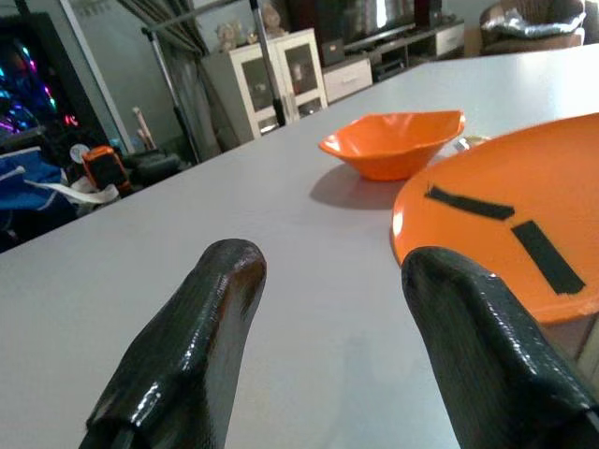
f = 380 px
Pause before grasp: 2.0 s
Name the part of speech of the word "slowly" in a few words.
An adverb
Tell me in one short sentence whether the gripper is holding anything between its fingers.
No, there is nothing between the gripper's fingers.
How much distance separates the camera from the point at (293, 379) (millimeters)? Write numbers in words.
two hundred forty-six millimetres
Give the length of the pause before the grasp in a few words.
2.0 s
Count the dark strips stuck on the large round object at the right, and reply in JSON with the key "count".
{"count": 2}
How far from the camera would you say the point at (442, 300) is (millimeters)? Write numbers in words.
eighty-one millimetres
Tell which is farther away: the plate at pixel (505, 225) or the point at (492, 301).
the plate at pixel (505, 225)
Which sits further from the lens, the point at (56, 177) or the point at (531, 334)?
the point at (56, 177)
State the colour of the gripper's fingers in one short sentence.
The gripper's fingers are black.
